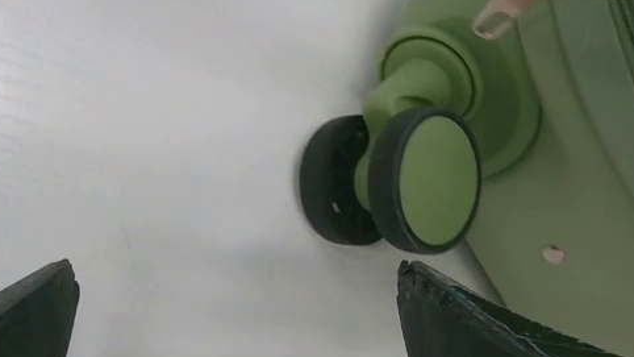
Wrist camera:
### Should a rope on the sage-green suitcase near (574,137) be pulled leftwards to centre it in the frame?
Yes

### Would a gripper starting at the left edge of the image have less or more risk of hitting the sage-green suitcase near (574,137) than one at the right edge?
Less

